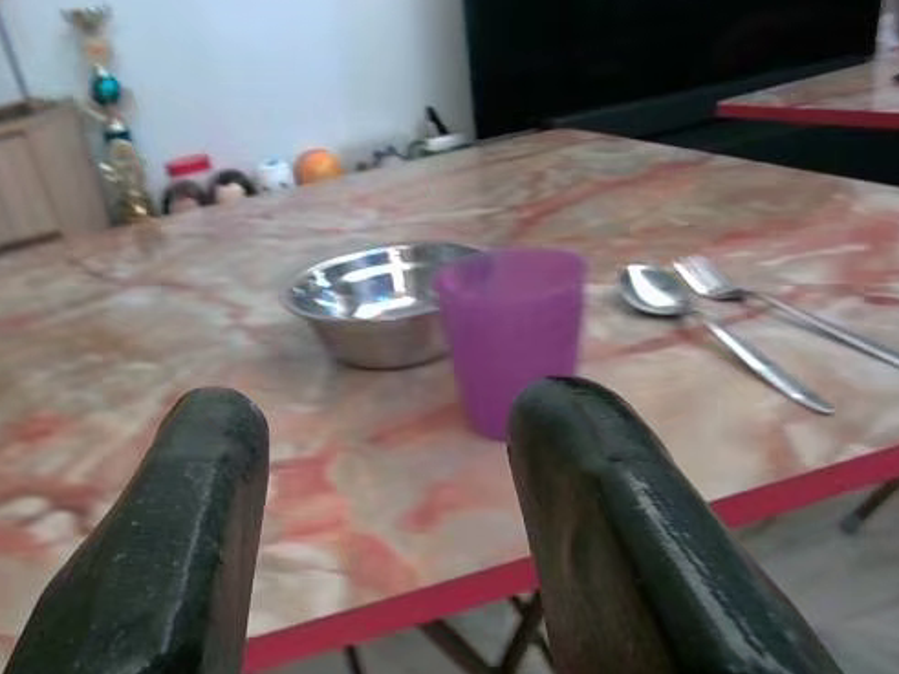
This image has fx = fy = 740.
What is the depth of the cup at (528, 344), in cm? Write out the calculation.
True size ≈ 5.9 cm
Opposite edges: (451, 344), (577, 344)
Size in pixels = 577 − 451 = 126 px
Depth = focal length × true size / size in pixels = 740 × 5.9 / 126 = 34.7 cm
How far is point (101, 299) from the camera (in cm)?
74.3
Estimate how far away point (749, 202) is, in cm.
64.9
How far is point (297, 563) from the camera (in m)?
0.322
